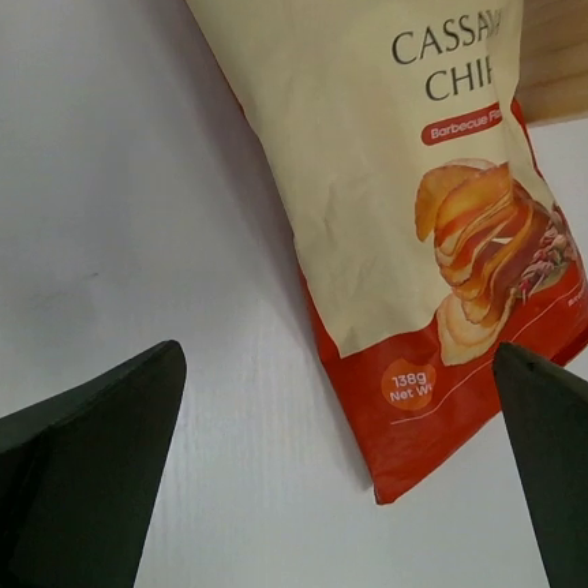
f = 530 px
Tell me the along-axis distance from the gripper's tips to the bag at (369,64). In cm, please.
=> 11cm
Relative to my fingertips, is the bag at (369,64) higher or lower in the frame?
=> Higher
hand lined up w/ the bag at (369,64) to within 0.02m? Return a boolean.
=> False
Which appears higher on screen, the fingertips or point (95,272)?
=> Point (95,272)
